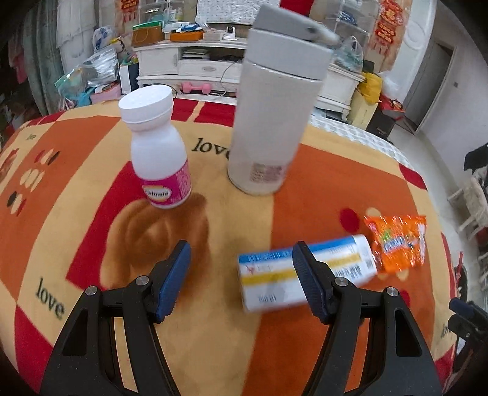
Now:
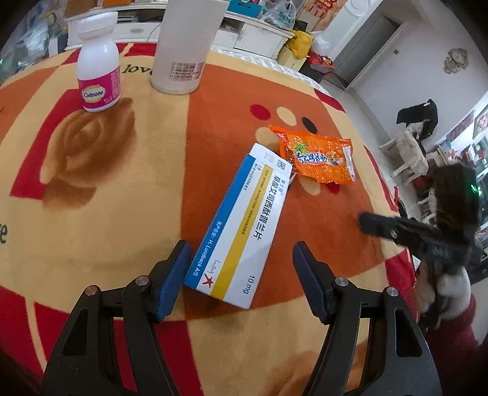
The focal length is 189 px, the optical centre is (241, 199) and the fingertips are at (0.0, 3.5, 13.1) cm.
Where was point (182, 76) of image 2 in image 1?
[266, 178]
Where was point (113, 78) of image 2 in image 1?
[179, 177]
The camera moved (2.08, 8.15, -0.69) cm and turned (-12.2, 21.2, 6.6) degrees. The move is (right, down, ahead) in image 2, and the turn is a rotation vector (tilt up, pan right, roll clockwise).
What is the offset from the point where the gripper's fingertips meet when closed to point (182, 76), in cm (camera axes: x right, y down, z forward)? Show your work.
Match in image 1: (266, 178)
Lens distortion: too large to triangulate
Depth by eye: about 16.8 cm
Right of the camera: about -6.5 cm
Down from the camera: about -13.6 cm
From the fingertips = (right, down, depth) - fingertips = (-6.5, -13.6, 16.8) - (0.0, 3.5, 13.1) = (-6.5, -17.1, 3.7) cm
If I closed now, would that point be between the fingertips? no
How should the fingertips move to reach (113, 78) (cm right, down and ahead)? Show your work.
Match in image 1: (179, 177)
Lens distortion: too large to triangulate
Depth by eye: about 12.5 cm
Right of the camera: about -12.8 cm
Down from the camera: about -12.1 cm
From the fingertips = (right, down, depth) - fingertips = (-12.8, -12.1, 12.5) - (0.0, 3.5, 13.1) = (-12.8, -15.6, -0.6) cm
If I closed now, would that point be between the fingertips? no
